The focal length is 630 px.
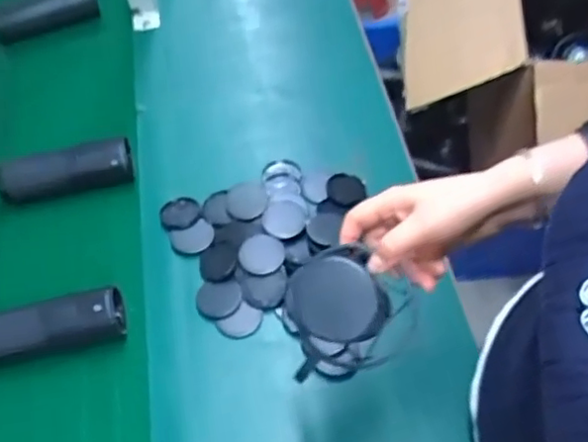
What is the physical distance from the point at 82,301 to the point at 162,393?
13.0cm

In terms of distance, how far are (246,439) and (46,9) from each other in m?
0.725

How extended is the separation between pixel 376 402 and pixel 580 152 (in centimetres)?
35.0

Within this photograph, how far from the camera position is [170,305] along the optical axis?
726 mm

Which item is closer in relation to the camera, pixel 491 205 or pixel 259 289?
pixel 491 205

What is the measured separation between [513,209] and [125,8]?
838 millimetres

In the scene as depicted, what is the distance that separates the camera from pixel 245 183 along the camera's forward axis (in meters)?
0.798

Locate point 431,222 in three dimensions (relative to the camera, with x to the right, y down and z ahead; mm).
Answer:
(105, 2, 484)

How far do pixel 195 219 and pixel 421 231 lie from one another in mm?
360

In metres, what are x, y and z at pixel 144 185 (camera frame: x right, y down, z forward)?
(-0.190, -0.045, 0.796)

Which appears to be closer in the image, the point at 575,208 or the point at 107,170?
the point at 575,208

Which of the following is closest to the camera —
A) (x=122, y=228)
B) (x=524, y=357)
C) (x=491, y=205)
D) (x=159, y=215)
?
(x=491, y=205)

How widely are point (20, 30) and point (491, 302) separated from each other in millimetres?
908

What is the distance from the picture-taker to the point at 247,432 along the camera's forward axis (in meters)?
0.661

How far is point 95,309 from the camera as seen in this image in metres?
0.656

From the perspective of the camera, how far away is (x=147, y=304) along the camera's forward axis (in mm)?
745

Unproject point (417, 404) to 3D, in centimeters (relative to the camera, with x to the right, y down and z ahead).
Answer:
(13.4, 20.0, 68.8)

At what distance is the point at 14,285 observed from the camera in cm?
143.2

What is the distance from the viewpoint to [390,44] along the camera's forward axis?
5.627 ft

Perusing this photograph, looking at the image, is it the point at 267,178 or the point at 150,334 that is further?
the point at 267,178

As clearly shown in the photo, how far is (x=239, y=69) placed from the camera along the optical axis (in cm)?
92.3

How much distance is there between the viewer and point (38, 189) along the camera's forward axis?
79.3cm

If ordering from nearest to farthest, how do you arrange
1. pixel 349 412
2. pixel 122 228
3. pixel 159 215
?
pixel 349 412
pixel 159 215
pixel 122 228
